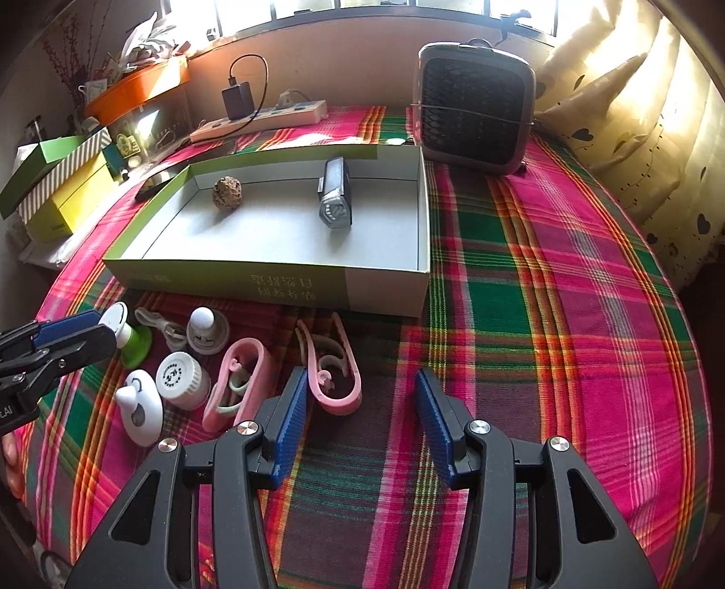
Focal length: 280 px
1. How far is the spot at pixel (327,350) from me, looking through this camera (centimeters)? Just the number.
14.0
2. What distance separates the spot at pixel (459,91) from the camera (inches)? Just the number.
7.2
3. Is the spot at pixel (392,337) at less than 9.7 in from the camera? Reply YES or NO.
YES.
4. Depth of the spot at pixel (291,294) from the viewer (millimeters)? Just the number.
144
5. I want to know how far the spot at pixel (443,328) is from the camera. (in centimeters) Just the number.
14.3
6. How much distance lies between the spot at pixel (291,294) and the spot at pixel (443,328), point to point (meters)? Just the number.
0.082
